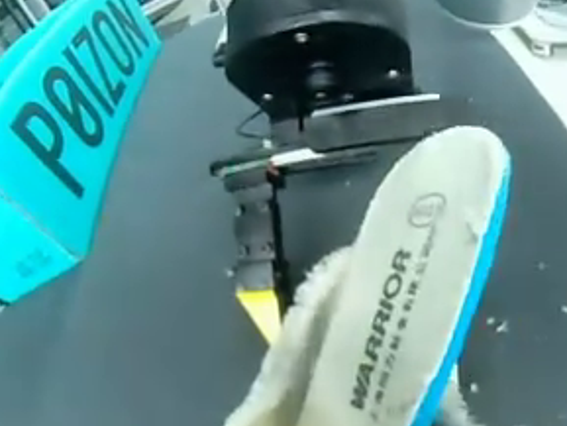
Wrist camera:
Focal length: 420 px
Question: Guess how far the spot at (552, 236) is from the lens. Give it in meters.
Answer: 0.204 m

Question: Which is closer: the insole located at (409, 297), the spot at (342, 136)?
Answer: the insole located at (409, 297)

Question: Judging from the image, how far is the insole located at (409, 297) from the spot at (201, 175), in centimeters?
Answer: 24.1 cm

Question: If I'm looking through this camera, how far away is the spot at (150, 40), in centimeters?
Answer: 53.7 cm

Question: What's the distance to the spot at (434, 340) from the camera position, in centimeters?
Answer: 10.0 cm

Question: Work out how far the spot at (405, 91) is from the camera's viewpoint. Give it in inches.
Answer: 6.9 in

